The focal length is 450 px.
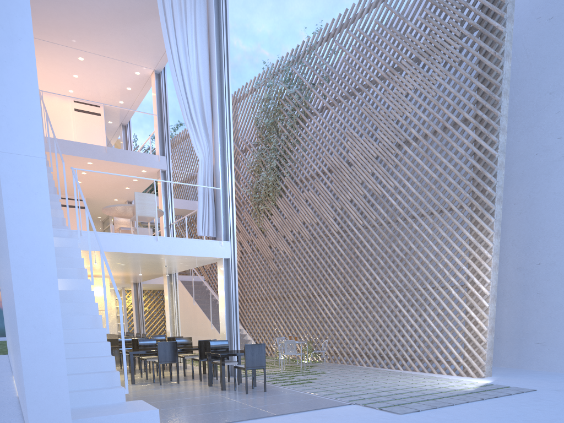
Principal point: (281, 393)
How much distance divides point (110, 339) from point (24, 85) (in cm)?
415

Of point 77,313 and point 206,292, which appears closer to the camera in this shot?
point 77,313

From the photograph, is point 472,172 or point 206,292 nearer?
point 472,172

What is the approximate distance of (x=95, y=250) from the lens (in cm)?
398

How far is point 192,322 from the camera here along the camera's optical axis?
7954mm

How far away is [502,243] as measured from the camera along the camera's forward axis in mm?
5193

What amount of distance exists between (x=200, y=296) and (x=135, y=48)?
3.60 meters

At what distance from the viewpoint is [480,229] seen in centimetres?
439

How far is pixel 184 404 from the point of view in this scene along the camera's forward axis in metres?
3.37

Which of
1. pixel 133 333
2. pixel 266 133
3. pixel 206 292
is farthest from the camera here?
pixel 206 292

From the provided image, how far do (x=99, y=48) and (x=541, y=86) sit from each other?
4.90 meters

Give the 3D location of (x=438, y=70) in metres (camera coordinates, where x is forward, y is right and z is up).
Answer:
(4.44, 1.53, 3.16)

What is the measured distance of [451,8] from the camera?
4259mm

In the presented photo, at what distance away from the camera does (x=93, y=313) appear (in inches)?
131

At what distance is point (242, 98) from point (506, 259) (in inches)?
190

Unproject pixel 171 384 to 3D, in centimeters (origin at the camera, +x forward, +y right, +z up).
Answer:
(440, -108, 9)

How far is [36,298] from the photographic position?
84.9 inches

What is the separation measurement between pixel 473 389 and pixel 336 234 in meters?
2.93

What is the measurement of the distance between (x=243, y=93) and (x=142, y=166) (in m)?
2.43

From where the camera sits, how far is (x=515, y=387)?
12.7 feet

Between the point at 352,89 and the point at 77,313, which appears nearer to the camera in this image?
the point at 77,313

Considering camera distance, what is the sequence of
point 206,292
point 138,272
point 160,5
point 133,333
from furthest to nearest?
point 206,292 → point 133,333 → point 138,272 → point 160,5

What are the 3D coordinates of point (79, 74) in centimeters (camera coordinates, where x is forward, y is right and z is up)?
(580, -259, 409)
